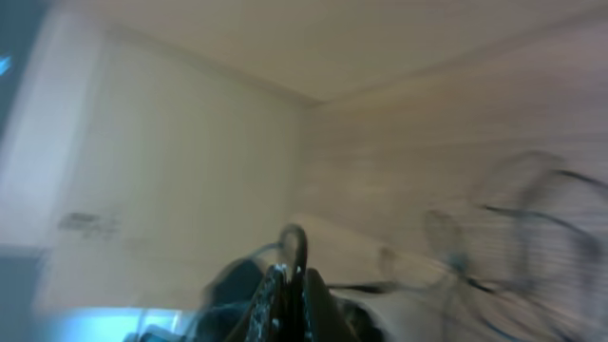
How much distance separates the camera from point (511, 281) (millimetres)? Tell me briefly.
I'd estimate 414 millimetres.

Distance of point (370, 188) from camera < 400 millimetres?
No.

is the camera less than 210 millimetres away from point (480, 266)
No.

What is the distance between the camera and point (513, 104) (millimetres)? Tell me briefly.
The depth is 457 millimetres.

